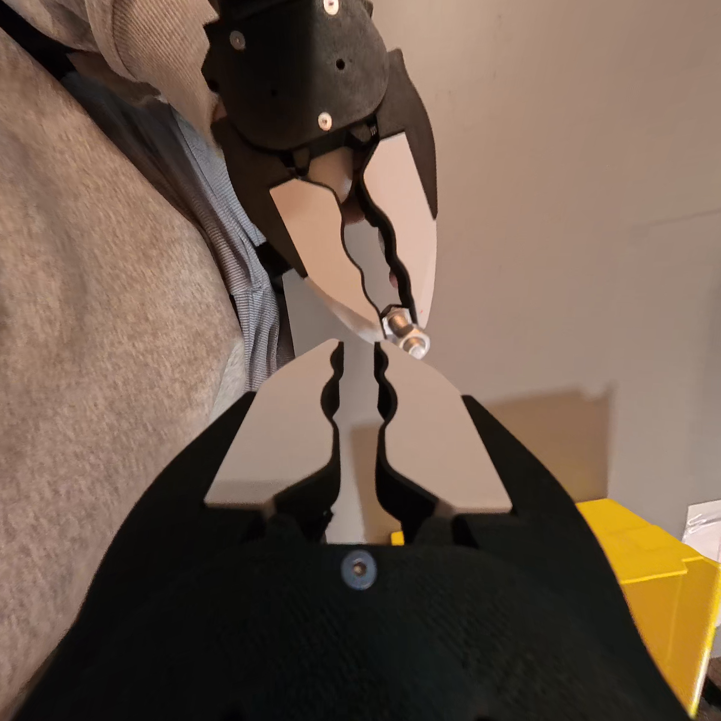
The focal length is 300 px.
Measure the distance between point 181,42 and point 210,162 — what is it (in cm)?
17.3

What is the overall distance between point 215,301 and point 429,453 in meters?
0.247

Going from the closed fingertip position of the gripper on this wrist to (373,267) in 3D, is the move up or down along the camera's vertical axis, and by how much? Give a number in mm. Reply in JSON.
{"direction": "up", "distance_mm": 79}

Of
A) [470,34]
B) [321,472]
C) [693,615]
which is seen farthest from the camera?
[693,615]

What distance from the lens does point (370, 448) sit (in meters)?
0.326

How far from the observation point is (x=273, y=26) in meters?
0.120

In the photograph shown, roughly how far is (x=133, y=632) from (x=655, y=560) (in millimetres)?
394

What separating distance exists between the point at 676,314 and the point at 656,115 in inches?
7.27

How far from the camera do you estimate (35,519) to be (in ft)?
0.522

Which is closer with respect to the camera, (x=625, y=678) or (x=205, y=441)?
(x=625, y=678)

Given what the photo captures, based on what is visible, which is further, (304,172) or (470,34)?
(470,34)

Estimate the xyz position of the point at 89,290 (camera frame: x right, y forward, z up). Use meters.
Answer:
(-0.196, 0.219, 0.051)

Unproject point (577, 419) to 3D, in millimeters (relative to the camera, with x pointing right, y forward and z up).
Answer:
(240, 334, -65)

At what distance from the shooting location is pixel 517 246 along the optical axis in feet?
0.932

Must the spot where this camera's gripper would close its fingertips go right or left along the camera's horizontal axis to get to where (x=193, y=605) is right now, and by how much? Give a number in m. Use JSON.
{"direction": "left", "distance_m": 0.025}

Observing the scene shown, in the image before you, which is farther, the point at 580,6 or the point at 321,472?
the point at 580,6

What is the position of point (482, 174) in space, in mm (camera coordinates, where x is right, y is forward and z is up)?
(107, 267, 164)

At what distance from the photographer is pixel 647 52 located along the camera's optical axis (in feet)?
0.825

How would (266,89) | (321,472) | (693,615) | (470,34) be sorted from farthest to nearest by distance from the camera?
(693,615)
(470,34)
(266,89)
(321,472)

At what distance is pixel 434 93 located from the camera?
0.249 m

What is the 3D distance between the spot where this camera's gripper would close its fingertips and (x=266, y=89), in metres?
0.113

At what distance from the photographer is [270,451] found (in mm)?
76

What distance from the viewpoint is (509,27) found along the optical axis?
0.791ft

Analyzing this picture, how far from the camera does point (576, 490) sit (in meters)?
0.357

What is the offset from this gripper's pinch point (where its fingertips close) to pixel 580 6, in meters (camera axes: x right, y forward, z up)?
(0.176, 0.095, 0.275)

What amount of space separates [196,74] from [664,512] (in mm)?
613

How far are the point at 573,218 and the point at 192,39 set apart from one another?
1.024ft
